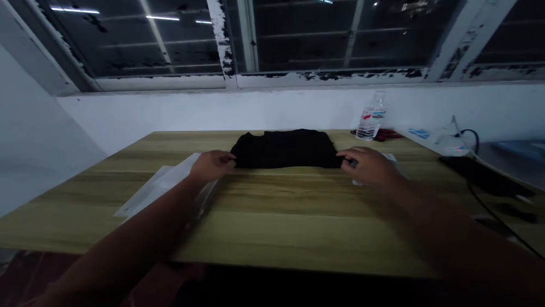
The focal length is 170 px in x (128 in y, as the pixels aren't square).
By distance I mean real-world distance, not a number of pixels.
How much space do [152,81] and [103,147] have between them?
1.758ft

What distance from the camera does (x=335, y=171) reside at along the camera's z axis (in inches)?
20.53

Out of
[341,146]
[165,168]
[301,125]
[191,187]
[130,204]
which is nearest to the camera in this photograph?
[191,187]

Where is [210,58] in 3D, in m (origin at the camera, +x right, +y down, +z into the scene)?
(-0.260, -0.526, 0.670)

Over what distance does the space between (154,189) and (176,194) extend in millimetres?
124

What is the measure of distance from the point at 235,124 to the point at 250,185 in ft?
1.329

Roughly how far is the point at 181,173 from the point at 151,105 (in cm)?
52.1

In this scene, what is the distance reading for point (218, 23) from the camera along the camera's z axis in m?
0.532

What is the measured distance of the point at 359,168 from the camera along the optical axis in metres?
0.398

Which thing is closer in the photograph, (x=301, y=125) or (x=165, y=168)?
(x=165, y=168)

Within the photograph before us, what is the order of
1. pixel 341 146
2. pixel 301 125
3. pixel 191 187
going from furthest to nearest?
pixel 301 125 > pixel 341 146 > pixel 191 187

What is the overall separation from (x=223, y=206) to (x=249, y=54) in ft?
2.344

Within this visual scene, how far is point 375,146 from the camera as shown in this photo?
63.5 cm

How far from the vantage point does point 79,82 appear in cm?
80.2

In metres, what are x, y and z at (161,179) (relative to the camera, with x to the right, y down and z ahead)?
(-0.303, 0.093, 0.480)

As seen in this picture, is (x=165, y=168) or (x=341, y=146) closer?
(x=165, y=168)

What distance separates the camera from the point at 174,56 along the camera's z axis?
0.697 metres

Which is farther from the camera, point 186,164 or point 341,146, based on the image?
point 341,146

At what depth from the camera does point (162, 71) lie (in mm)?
753

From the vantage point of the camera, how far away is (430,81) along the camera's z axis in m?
0.683

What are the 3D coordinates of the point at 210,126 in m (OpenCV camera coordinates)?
(-0.282, -0.161, 0.767)

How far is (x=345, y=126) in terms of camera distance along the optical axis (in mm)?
788

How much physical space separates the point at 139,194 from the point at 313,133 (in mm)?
584
